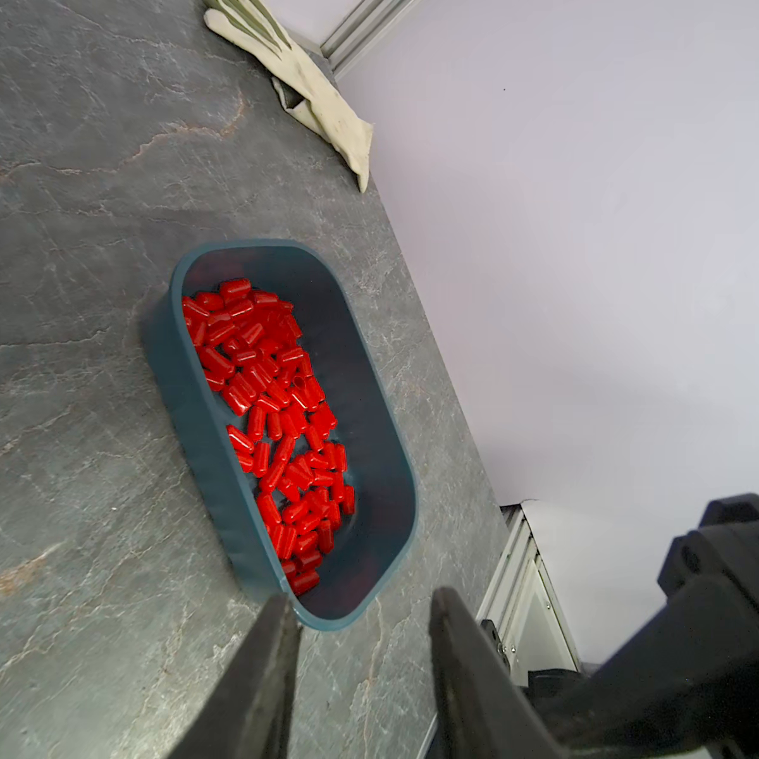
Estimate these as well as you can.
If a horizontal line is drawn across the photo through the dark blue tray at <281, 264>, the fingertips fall below it.
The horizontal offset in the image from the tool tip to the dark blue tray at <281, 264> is 2.4in to the left.
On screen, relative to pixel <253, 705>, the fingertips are higher.
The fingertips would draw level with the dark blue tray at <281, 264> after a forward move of 11.1in.
